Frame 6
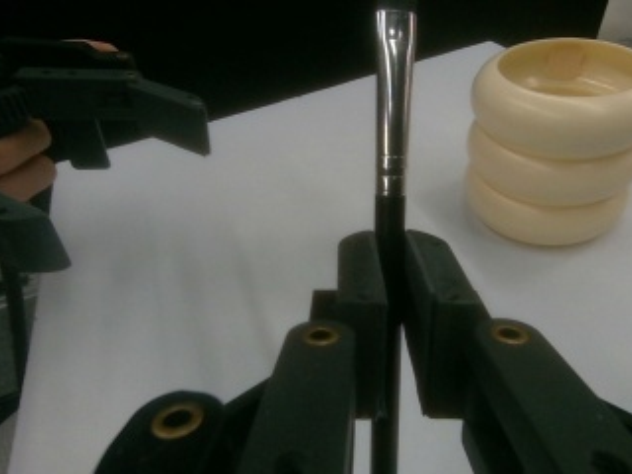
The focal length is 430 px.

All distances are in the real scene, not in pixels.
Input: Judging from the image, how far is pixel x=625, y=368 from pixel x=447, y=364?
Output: ~0.188 m
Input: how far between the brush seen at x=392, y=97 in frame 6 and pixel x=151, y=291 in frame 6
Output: ~0.256 m
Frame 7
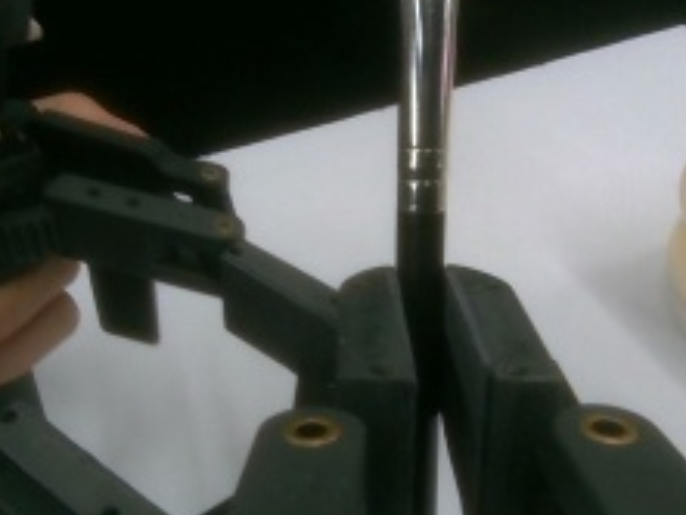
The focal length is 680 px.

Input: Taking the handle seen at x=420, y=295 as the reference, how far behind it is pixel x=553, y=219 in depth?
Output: ~0.268 m
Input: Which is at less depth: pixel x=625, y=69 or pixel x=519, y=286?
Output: pixel x=519, y=286
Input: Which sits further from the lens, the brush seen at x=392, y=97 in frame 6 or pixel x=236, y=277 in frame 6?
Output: pixel x=236, y=277 in frame 6
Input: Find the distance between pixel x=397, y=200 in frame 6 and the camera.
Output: ~0.085 m
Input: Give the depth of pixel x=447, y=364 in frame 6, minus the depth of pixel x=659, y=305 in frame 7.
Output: -0.220 m
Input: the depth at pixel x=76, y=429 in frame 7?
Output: ~0.287 m
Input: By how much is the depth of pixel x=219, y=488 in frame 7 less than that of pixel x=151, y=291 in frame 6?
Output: 0.042 m
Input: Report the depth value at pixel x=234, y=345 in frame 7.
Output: ~0.314 m
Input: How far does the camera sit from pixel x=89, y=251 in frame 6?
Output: ~0.336 m
